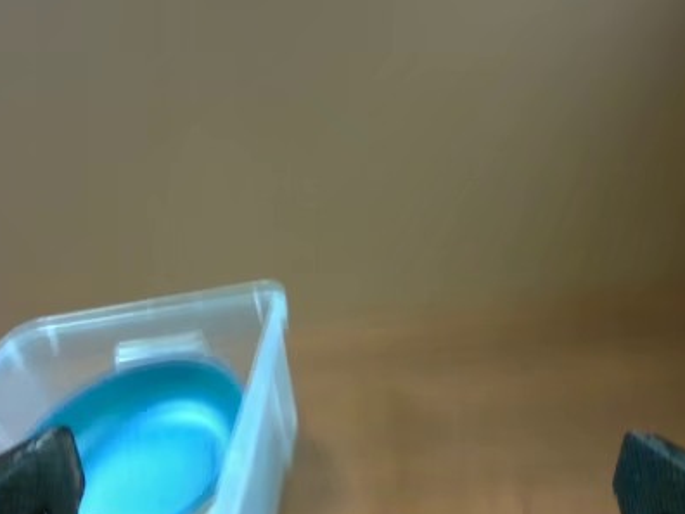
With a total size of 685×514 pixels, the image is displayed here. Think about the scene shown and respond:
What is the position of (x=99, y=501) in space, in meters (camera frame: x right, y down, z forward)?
(-0.200, 0.201, 0.470)

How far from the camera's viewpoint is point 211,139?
621mm

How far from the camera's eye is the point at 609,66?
0.56 metres

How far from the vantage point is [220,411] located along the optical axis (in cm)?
50.1

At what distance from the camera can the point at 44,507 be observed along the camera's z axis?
0.278 ft

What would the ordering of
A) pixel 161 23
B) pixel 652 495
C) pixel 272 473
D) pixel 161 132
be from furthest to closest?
pixel 161 132, pixel 161 23, pixel 272 473, pixel 652 495

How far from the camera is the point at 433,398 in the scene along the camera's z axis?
547 mm

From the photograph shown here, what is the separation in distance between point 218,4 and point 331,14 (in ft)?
0.37

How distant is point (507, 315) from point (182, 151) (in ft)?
1.37

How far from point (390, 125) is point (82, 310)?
0.45 m

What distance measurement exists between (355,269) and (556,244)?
0.24m

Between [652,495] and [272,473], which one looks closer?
[652,495]

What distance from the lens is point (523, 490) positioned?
425mm

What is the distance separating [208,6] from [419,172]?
27.6 cm

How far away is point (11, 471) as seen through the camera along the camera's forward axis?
0.08 meters

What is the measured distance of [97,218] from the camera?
2.194ft

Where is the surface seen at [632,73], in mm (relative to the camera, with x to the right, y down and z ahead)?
(299, -189, 563)

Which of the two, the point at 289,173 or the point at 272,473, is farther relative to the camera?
the point at 289,173

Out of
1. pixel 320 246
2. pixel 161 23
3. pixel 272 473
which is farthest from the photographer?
pixel 320 246

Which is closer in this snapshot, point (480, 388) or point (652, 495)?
point (652, 495)

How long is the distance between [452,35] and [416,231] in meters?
0.22

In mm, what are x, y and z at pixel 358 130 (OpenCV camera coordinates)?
(18, -137, 607)

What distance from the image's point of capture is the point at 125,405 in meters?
0.53
